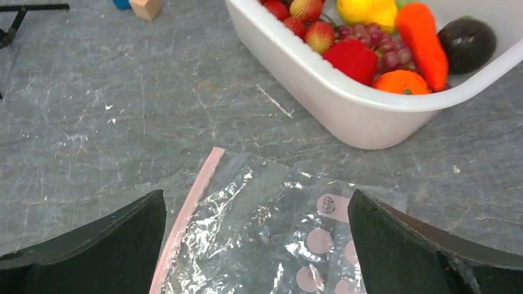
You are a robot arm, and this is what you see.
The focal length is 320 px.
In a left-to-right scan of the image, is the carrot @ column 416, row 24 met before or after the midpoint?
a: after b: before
a: after
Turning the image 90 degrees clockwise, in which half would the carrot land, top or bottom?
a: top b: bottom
b: bottom
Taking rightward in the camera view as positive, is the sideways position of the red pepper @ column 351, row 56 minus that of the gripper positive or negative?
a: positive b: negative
a: positive
